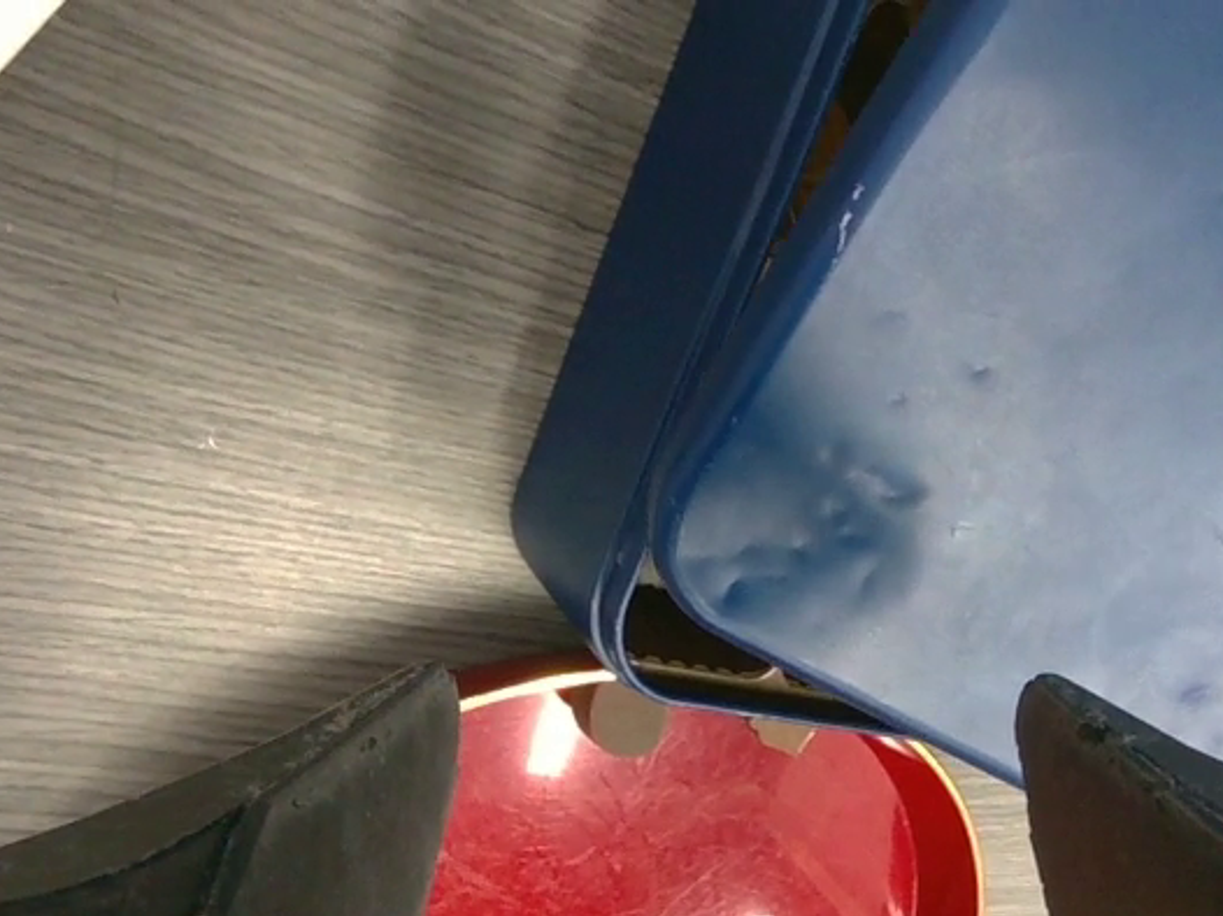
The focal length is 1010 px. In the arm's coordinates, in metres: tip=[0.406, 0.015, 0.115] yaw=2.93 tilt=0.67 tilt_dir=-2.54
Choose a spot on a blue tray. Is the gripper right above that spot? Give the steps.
Blue tray: pixel (1205, 389)
Where the gripper would land: (618, 577)
Error right in the picture ≈ 0.080 m
Error up in the picture ≈ 0.038 m
Picture right, in the arm's axes = (cos(yaw), sin(yaw)) = (cos(2.93), sin(2.93)) = (-0.978, 0.210)
Picture up, in the arm's axes = (-sin(yaw), cos(yaw)) = (-0.210, -0.978)
Move = error right · picture right + error up · picture up = 0.080 · (-0.978, 0.210) + 0.038 · (-0.210, -0.978) = (-0.086, -0.020) m
Target = tip + move = (0.406, 0.015) + (-0.086, -0.020) = (0.320, -0.005) m
Distance to move = √((-0.086)² + (-0.020)²) = 0.088 m
Lined up (within 0.02 m)? 0.088 ≥ 0.02, so no
